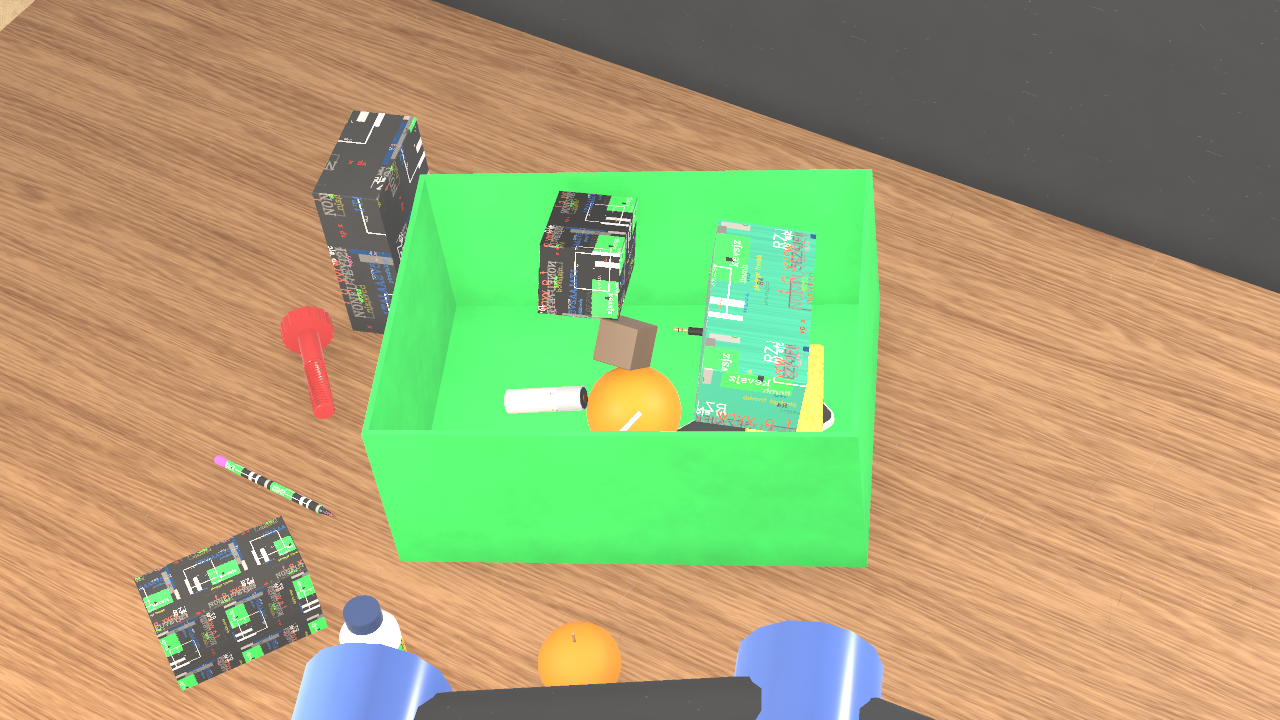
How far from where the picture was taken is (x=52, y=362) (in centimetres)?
229.7

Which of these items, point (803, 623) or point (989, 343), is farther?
point (989, 343)

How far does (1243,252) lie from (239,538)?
917mm

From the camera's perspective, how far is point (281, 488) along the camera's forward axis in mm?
2151

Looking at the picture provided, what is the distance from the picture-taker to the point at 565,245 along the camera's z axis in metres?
2.053

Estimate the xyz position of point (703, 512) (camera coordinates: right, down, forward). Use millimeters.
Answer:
(52, 125, 1999)

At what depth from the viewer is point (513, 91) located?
247.8 cm

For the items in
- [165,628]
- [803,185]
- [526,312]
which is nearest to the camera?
[165,628]

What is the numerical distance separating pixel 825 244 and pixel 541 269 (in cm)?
27.2

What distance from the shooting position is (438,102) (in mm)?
2480

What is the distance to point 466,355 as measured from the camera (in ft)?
7.346

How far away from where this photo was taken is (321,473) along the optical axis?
85.36 inches

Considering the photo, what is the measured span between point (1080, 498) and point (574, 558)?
430 mm

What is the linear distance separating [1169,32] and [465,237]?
646 mm

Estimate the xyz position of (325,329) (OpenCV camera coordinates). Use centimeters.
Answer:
(-29.0, -2.8, 224.8)

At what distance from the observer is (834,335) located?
2.204m

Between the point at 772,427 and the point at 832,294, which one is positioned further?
the point at 832,294
